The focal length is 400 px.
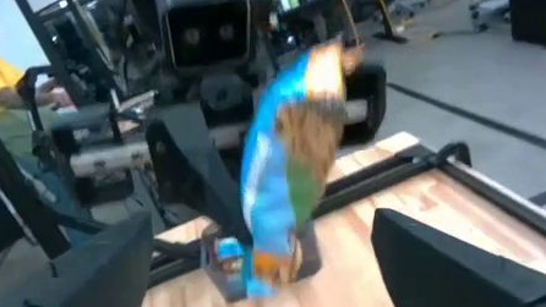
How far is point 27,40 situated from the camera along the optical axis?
1.997 meters

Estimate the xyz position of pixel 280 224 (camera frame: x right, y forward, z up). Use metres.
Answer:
(0.002, 0.149, -0.026)

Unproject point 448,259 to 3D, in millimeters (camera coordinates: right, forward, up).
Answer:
(33, 79, -21)

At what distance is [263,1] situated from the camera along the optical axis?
0.206 metres

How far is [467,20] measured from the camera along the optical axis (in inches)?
172.88

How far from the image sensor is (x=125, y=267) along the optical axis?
3.14 inches

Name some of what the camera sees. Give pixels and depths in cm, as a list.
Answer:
- bar (288, 177): 13.5 cm

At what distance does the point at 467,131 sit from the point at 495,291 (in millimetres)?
2717

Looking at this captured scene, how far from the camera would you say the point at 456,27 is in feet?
14.249

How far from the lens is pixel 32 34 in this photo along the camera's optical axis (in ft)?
6.551

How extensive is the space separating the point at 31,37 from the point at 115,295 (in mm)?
2376

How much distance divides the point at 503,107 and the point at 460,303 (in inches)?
115.66

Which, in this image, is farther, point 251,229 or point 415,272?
point 251,229

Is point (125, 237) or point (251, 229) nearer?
point (125, 237)

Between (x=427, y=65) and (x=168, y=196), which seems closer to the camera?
(x=168, y=196)

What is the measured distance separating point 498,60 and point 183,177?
3657 millimetres

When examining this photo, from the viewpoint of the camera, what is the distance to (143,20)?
24.7 centimetres

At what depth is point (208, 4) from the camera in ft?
0.632
